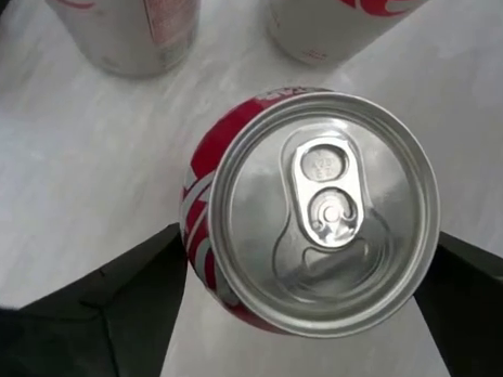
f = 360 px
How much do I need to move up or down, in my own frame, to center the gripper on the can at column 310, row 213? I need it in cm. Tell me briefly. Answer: 2.3 cm up.
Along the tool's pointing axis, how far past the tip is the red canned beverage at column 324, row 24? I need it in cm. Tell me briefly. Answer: 8.2 cm from the fingertips.
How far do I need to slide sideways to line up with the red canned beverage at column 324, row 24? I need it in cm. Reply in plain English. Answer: For the red canned beverage at column 324, row 24: 1.7 cm to the right.
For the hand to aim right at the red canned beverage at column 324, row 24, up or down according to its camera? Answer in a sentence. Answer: Head up to aim at the red canned beverage at column 324, row 24.
